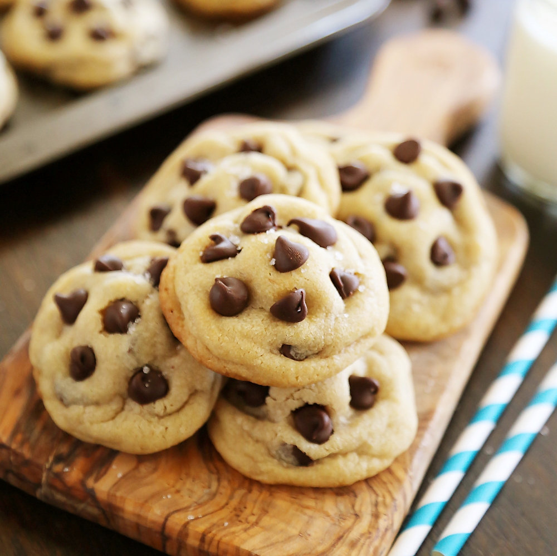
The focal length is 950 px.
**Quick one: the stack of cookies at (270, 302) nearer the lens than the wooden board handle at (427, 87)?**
Yep

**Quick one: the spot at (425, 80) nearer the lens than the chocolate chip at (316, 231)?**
Nope

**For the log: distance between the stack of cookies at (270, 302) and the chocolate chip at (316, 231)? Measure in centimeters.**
approx 2.3 centimeters

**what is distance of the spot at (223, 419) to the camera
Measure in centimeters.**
26.6 centimeters.

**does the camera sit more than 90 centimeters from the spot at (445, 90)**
Nope

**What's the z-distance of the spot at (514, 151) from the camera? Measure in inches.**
Around 14.2 inches.

